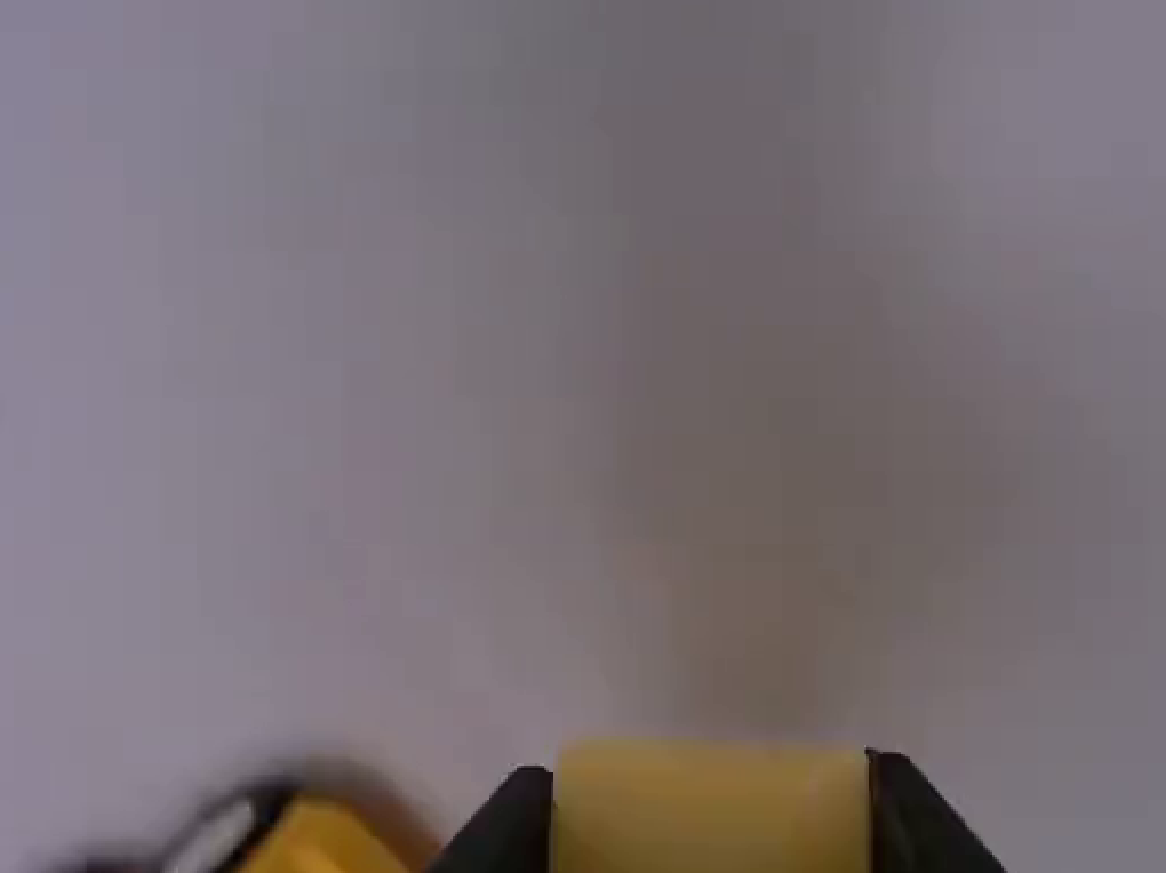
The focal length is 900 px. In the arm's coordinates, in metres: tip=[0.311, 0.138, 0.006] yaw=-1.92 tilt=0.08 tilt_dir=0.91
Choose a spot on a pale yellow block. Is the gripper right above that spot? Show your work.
Pale yellow block: pixel (712, 865)
Going straight down, the gripper lands at: (718, 809)
Offset right in the image ~ 0.000 m
Offset up in the image ~ 0.005 m, after correcting for the viewing angle (in raw pixels, the point is below the landing spot)
Image right, in the arm's axes = (cos(yaw), sin(yaw)) = (cos(-1.92), sin(-1.92)) = (-0.342, -0.940)
Image up, in the arm's axes = (-sin(yaw), cos(yaw)) = (0.940, -0.342)
Move = offset right * image right + offset up * image up = 0.000 * (-0.342, -0.940) + 0.005 * (0.940, -0.342) = (0.005, -0.002) m
Target = tip + move = (0.311, 0.138) + (0.005, -0.002) = (0.316, 0.136) m
Length of the move = sqrt(0.005**2 + (-0.002)**2) = 0.005 m
Lined up (within 0.02 m)? 0.005 < 0.02, so yes
